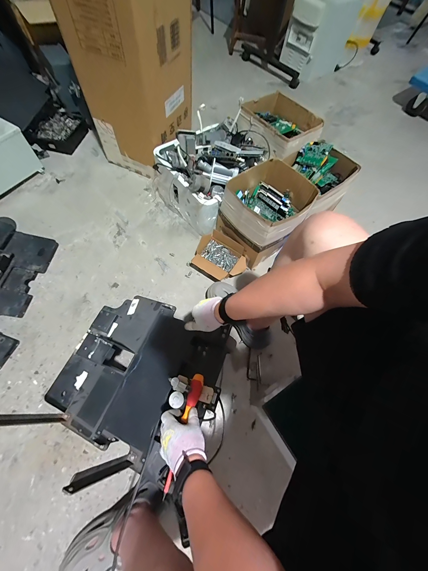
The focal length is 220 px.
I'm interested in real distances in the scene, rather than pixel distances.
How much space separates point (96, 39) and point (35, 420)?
113.1 centimetres

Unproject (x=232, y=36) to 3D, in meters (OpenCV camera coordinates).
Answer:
(0.133, -1.756, 1.582)

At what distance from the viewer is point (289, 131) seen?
1.021 m

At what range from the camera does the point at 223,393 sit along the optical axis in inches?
30.37

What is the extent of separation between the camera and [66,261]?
93.5 centimetres

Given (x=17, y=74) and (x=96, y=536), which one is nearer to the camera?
(x=96, y=536)

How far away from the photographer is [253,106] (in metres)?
0.981

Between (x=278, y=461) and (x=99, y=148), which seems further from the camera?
(x=99, y=148)

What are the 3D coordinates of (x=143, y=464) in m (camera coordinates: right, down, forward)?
(-0.172, 0.434, 0.544)

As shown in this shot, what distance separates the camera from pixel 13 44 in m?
1.210

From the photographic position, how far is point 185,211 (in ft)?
3.349

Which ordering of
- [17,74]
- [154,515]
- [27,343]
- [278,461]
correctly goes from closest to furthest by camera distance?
[154,515], [278,461], [27,343], [17,74]

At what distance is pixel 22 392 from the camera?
72.7 cm

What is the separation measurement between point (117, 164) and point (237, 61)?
4.298 feet

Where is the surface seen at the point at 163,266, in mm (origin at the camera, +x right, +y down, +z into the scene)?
(-218, -79, 961)

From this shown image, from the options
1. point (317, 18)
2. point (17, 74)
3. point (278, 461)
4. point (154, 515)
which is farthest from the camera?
point (317, 18)

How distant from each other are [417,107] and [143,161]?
1799 millimetres

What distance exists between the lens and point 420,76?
1.394 metres

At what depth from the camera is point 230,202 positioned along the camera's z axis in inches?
32.07

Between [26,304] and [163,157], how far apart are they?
2.659 feet

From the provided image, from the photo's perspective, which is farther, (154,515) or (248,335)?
(248,335)

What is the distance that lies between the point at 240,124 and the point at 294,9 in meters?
1.029

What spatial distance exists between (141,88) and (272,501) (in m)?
1.386
